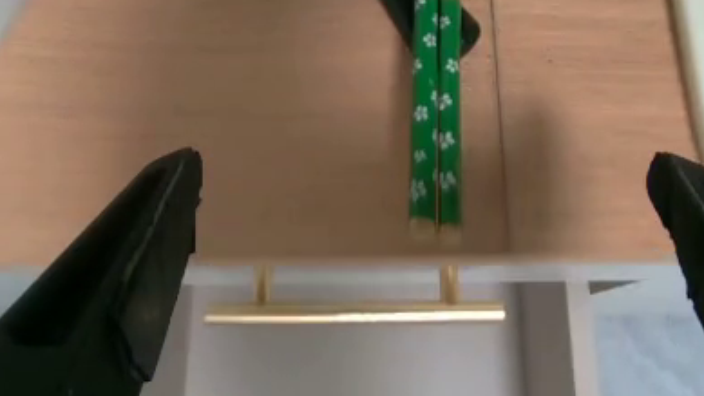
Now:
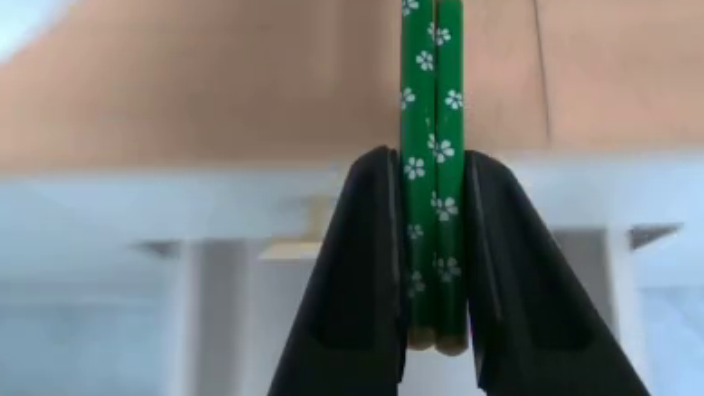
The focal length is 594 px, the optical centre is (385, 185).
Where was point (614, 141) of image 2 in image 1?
[575, 247]
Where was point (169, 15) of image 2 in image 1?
[100, 82]
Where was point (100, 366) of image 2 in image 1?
hidden
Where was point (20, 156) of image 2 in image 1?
out of view
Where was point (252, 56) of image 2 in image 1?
[190, 135]
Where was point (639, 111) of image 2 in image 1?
[603, 214]
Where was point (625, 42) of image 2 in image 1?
[591, 138]
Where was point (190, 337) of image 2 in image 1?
hidden
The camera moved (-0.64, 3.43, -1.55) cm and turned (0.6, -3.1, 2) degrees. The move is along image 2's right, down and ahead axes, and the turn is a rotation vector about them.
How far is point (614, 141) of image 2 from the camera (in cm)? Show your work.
Same point in image 1: (575, 247)
Lens distortion: small
Without the rotation = (575, 247) rotated by (-0.6, 3.1, -2) degrees = (614, 247)
Parallax in y = 247 - 141 = 106 px
Pixels from centre = 247 - 185 = 62 px
Depth = (focal length * move down - pixels from centre * move ahead) / parallax = (594 * 3.43 - 62 * (-1.55)) / 106 = (2037.42 - (-96.1)) / 106 = 2133.52 / 106 = 20.1 cm
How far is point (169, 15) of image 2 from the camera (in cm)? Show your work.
Same point in image 1: (100, 82)
Lens distortion: small
Without the rotation = (100, 82) rotated by (-0.6, 3.1, -2) degrees = (136, 100)
Parallax in y = 100 - 15 = 85 px
Pixels from centre = 100 - 185 = -85 px
Depth = (focal length * move down - pixels from centre * move ahead) / parallax = (594 * 3.43 - (-85) * (-1.55)) / 85 = (2037.42 - 131.75) / 85 = 1905.67 / 85 = 22.4 cm
